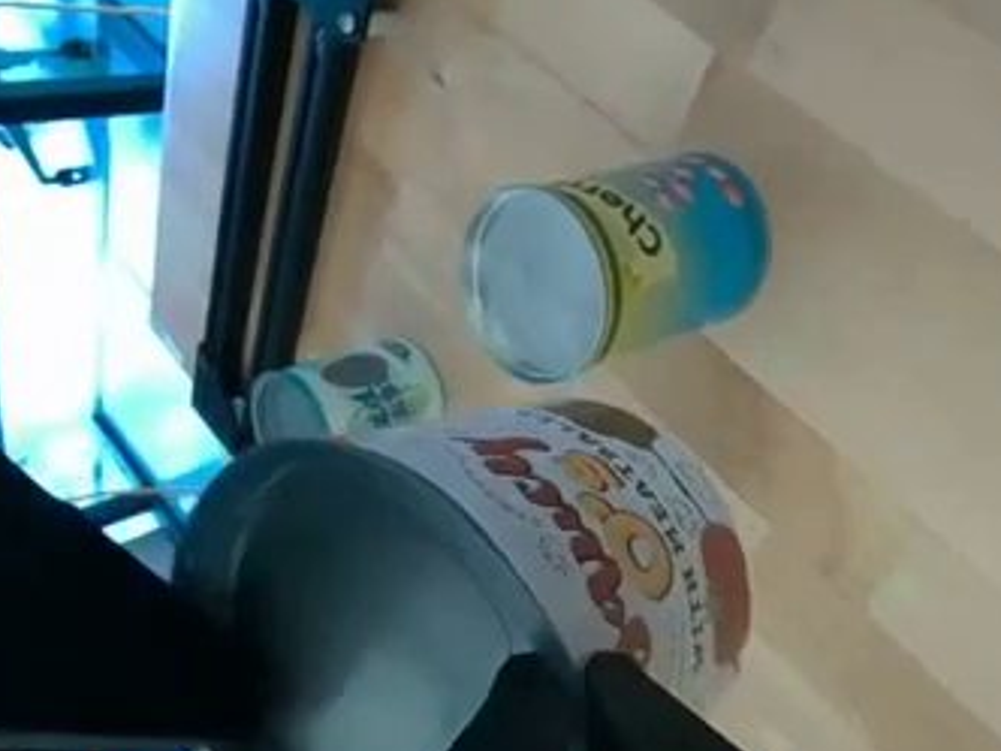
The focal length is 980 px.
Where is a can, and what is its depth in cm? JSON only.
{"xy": [616, 257], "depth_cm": 32.0}
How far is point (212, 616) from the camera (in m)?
0.144
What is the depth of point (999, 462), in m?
0.335
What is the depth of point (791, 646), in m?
0.430
